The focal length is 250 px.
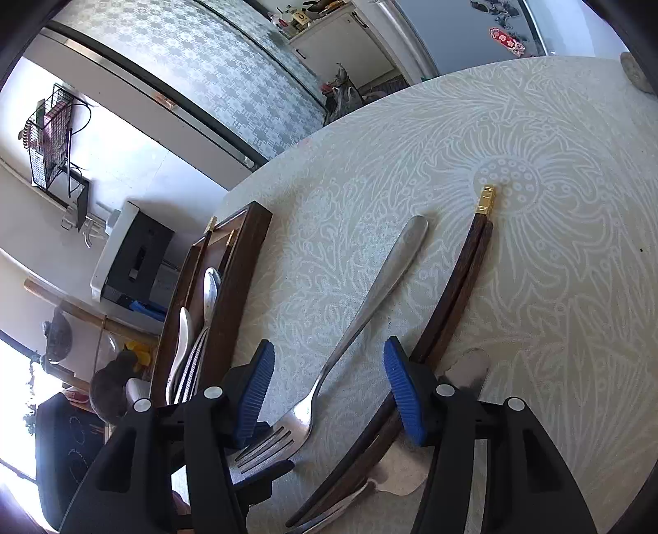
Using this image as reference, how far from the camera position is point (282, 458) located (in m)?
0.130

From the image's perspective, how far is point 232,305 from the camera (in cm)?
22.3

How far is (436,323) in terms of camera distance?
0.110 metres

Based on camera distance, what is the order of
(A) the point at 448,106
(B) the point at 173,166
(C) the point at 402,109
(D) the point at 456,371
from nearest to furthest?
1. (D) the point at 456,371
2. (A) the point at 448,106
3. (C) the point at 402,109
4. (B) the point at 173,166

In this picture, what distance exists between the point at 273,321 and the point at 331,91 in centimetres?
176.5

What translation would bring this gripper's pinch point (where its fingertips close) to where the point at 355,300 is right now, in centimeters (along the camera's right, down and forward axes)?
(1.5, -2.2, 2.5)

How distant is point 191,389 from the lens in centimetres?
21.7

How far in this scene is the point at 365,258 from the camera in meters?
0.163

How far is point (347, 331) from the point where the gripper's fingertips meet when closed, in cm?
1.8

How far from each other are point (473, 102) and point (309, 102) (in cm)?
153.7

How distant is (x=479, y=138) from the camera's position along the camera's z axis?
0.139 m

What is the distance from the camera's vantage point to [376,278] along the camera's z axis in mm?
149

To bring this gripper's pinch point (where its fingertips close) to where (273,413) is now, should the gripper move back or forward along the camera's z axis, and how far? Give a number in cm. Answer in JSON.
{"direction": "forward", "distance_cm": 2.5}

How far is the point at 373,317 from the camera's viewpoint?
14.1 centimetres

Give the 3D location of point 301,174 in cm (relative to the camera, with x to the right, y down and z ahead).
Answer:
(-3.2, -12.0, 27.9)

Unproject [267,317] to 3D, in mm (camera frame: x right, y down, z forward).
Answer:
(-50, 33, 203)

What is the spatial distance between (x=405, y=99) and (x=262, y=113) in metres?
1.002

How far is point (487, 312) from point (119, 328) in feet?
4.460

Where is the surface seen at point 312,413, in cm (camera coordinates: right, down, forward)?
(-0.9, 8.2, 13.5)

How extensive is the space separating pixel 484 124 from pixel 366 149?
115 millimetres

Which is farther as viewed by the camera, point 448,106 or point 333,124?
point 333,124

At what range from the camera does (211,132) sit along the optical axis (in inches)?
28.47

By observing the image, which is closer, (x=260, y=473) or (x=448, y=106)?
(x=260, y=473)

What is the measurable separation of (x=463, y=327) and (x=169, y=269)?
130.9 cm

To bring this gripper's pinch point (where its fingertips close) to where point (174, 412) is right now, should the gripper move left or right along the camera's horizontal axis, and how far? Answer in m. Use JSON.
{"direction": "left", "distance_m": 0.056}

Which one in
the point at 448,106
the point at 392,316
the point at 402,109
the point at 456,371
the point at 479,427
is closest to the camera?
the point at 479,427

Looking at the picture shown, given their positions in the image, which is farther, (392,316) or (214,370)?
(214,370)
